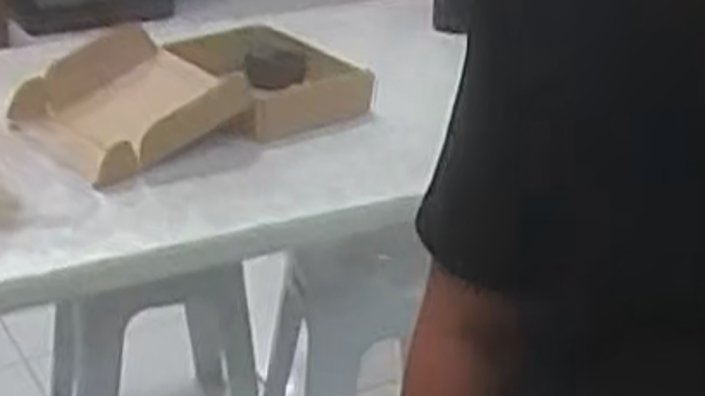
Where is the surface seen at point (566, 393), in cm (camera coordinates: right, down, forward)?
(11.7, 10.7, 68.3)

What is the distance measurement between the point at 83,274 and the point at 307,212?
1.151 ft

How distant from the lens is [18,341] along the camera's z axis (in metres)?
2.388

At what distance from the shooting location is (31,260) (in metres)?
1.453

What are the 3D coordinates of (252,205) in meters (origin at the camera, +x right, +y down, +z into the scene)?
(-0.125, 0.009, 1.538)

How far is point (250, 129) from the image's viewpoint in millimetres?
1819

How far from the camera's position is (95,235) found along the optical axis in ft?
4.824

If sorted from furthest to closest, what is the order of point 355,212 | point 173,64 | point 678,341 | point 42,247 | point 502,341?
point 173,64 > point 355,212 > point 42,247 > point 502,341 > point 678,341

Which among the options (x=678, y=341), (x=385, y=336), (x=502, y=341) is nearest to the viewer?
(x=678, y=341)

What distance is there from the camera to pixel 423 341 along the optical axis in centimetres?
78.5

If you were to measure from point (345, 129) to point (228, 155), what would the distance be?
0.237 m

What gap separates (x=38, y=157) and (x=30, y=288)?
209 millimetres

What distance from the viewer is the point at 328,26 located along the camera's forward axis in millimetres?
1952

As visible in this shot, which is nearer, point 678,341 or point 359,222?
point 678,341

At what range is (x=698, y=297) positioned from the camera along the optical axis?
1.981 feet

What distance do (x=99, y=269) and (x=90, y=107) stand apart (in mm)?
376

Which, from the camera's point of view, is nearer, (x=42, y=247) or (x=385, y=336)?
(x=42, y=247)

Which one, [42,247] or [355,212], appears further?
[355,212]

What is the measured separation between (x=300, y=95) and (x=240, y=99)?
90mm

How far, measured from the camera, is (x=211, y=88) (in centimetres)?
178.7

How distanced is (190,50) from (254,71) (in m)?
0.200

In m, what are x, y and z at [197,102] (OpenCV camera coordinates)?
(-0.233, -0.144, 1.846)

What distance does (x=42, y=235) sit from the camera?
1482 millimetres
